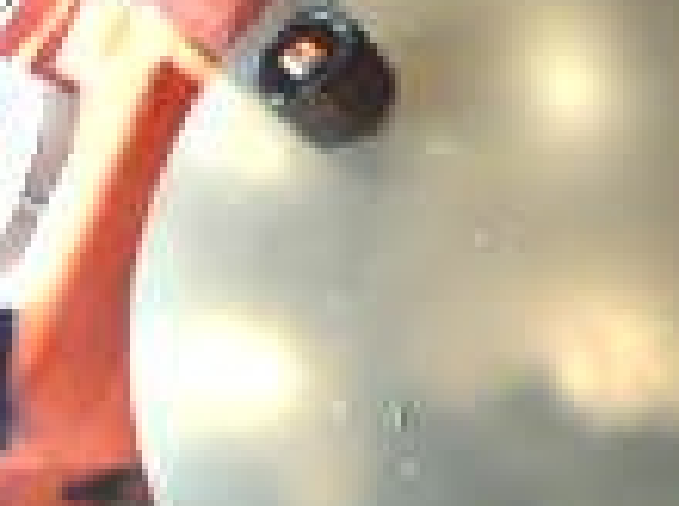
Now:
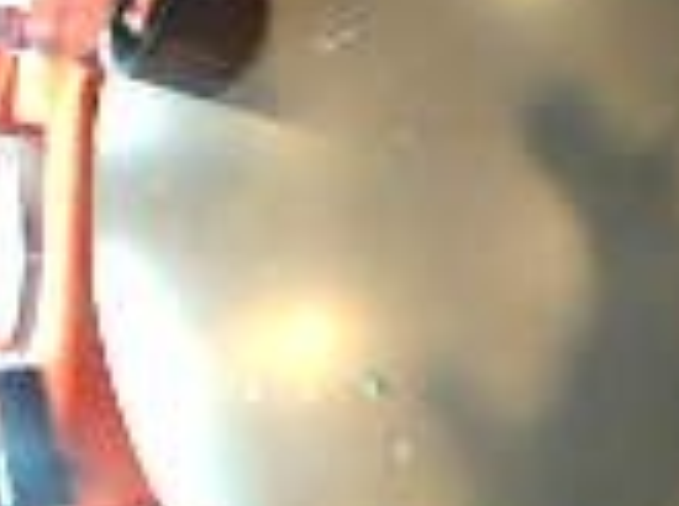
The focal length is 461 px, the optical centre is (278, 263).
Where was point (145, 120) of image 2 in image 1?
[246, 140]
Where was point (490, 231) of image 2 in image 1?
[525, 329]
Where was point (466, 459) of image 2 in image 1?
[460, 488]
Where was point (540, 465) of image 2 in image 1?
[515, 503]
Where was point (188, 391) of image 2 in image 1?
[215, 380]
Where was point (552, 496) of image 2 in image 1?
out of view
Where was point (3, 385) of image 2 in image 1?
out of view
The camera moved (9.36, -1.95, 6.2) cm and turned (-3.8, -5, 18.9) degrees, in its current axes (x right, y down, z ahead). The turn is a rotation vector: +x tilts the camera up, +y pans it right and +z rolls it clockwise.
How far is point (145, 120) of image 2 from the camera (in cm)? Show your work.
In image 1: (246, 140)
Lens distortion: too large to triangulate
Estimated depth: about 47.5 cm
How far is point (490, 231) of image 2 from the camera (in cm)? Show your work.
In image 1: (525, 329)
Lens distortion: too large to triangulate
Estimated depth: about 22.2 cm
